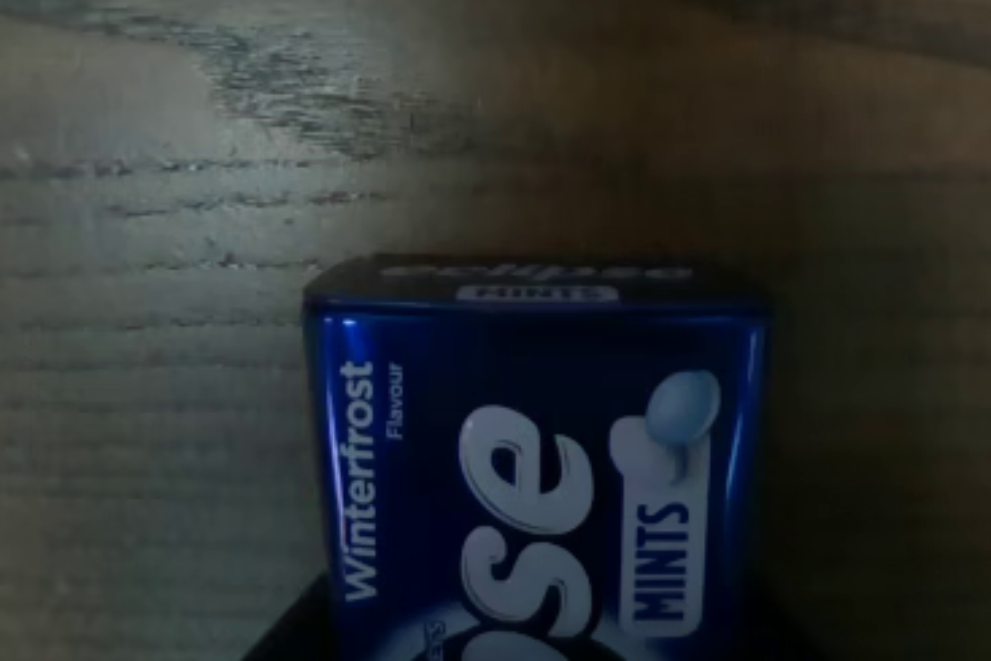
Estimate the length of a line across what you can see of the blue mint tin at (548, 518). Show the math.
Physical span ≈ 3.3 cm
Opposite edges: (328, 518), (746, 518)
Span in the image = 746 − 328 = 418 px
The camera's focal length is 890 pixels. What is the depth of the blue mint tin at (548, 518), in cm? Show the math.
Distance = focal length × physical span ÷ span in the image = 890 × 3.3 ÷ 418 = 7.0 cm
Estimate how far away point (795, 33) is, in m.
0.09
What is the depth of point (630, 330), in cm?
6.7
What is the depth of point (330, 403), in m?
0.07
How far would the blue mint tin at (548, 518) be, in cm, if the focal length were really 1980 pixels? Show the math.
Distance = focal length × physical span ÷ span in the image = 1980 × 3.3 ÷ 418 = 15.6 cm
